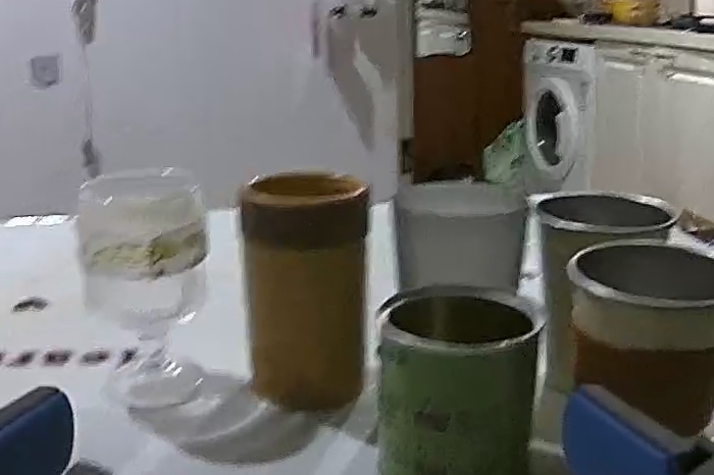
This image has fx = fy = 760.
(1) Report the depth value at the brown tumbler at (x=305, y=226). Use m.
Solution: 0.379 m.
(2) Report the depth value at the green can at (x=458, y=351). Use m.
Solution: 0.294 m.
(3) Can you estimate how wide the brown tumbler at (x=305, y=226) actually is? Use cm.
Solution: 6.3 cm.
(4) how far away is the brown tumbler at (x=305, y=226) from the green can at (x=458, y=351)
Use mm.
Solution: 116 mm.
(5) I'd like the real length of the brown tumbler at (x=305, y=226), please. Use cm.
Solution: 13.2 cm.
